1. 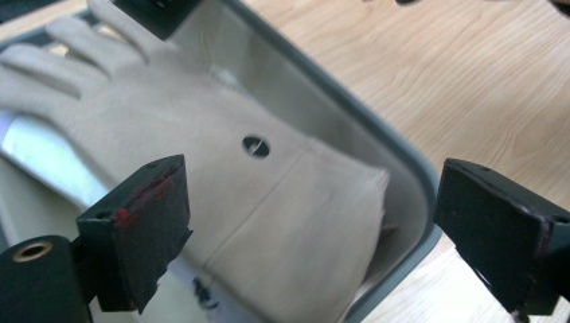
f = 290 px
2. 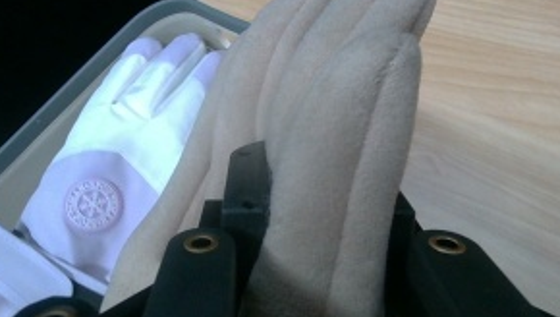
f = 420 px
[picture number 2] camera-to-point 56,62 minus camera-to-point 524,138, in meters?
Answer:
0.874 m.
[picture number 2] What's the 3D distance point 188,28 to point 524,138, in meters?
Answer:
0.229 m.
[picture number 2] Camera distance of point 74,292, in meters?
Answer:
0.204 m.
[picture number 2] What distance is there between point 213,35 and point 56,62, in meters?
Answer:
1.026 m.
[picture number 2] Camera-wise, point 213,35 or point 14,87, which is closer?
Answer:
Point 213,35.
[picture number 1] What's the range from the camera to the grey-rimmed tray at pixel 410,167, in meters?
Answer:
0.160 m.
